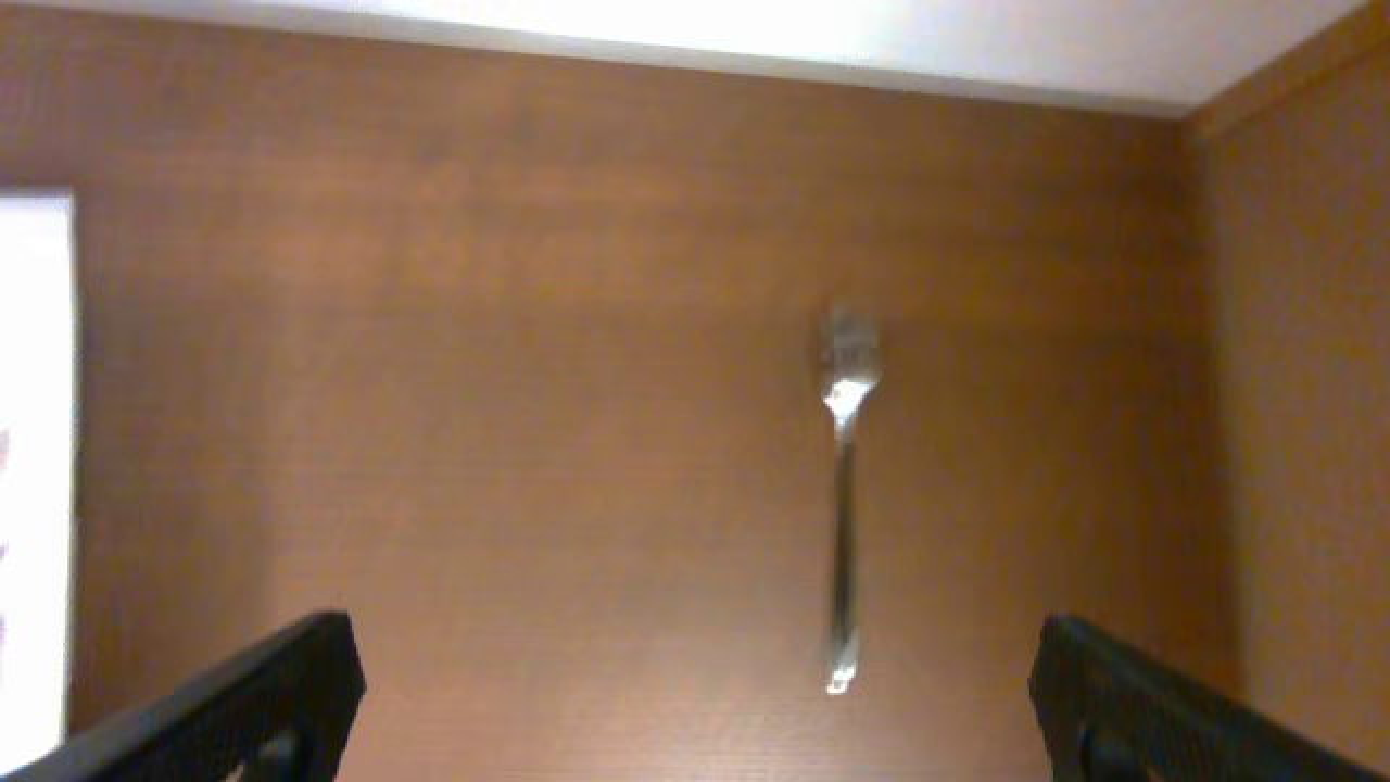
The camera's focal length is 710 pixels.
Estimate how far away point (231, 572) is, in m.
0.33
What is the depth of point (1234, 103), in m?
0.43
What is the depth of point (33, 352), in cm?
28.8
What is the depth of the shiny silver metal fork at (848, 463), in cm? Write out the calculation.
Real size ≈ 20.4 cm
Endpoints: (839, 694), (855, 316)
Size in the image = sqrt((855 - 839)^2 + (694 - 316)^2) = 378 px
Distance = focal length * real size / size in the image = 710 * 20.4 / 378 = 38.3 cm
